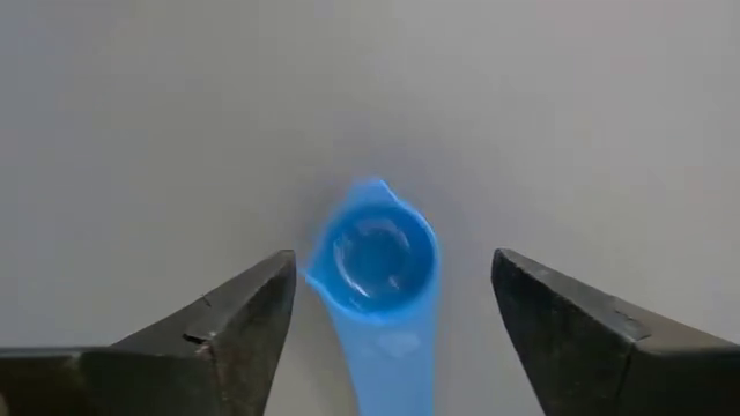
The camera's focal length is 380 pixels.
From the fingertips, the distance to the blue cup @ 376,260 comes to 57 mm.
